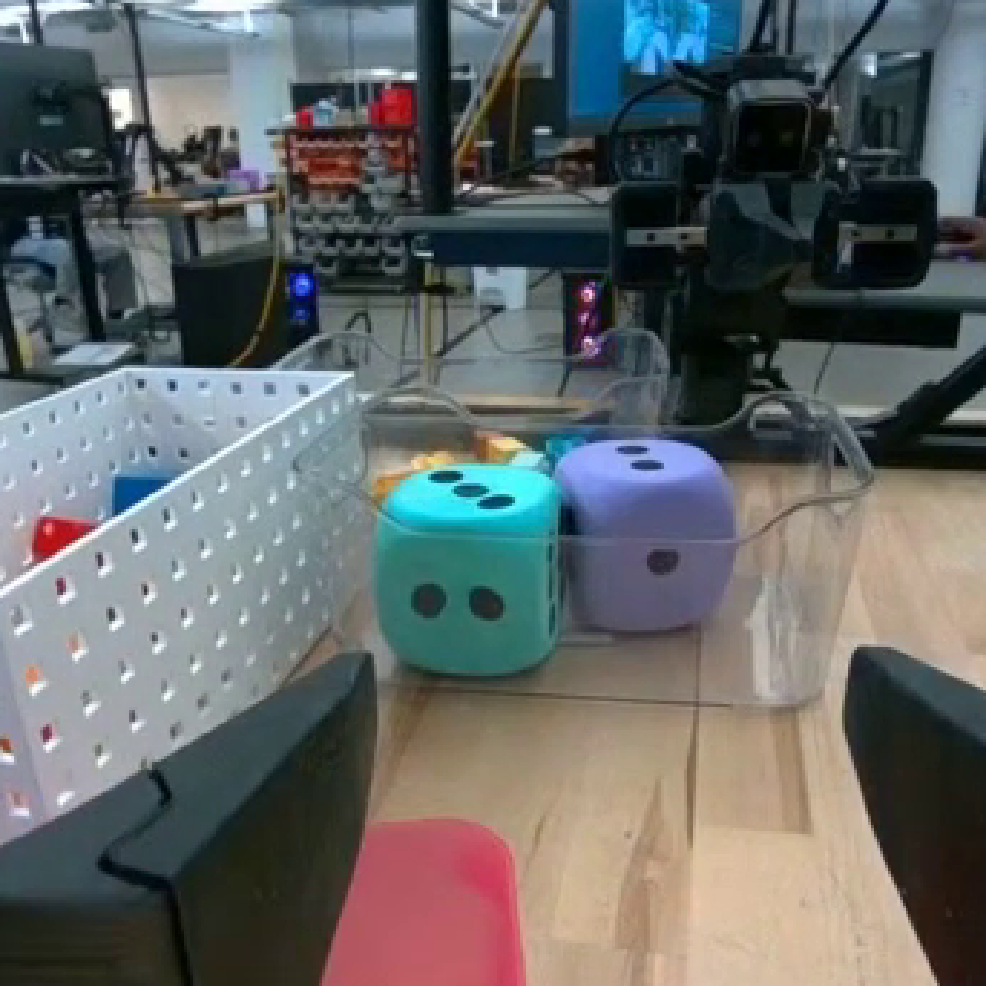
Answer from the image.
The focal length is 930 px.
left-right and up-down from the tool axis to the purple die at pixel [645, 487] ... Right 4.3 cm and down 8.2 cm.
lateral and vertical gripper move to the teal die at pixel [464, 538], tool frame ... Left 4.2 cm and down 9.1 cm.
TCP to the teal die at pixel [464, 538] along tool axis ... 28.8 cm.
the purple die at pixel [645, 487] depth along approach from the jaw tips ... 33.5 cm.
